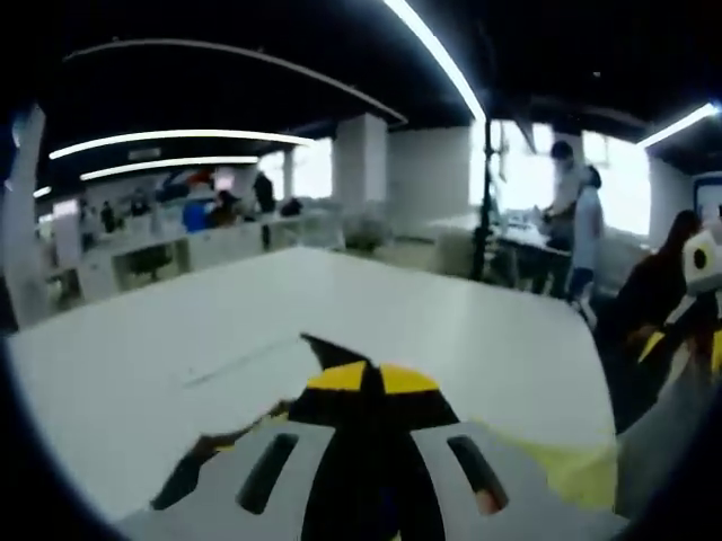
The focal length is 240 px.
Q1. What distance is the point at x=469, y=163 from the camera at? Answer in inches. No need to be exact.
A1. Around 163 inches

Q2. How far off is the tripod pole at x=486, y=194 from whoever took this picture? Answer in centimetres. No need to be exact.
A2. Around 79 centimetres

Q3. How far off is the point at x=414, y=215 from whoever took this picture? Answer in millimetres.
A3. Around 5038 millimetres

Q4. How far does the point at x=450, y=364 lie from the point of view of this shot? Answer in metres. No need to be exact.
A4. Around 0.35 metres

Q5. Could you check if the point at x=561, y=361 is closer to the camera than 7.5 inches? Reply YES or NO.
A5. NO

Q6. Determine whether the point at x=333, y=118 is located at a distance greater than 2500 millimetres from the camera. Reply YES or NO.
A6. YES

